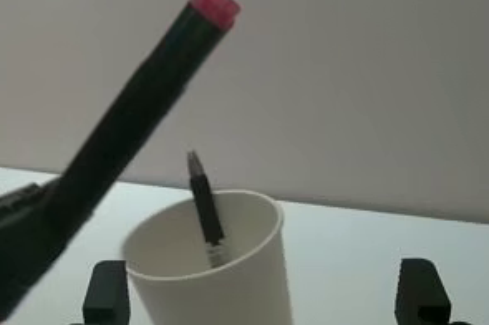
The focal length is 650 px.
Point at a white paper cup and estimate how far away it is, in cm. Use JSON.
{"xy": [224, 319], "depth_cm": 31.4}
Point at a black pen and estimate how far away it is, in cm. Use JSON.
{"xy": [198, 181], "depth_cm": 37.3}
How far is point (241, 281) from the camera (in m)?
0.31
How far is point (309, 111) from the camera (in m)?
0.55
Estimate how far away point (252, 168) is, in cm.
61.6
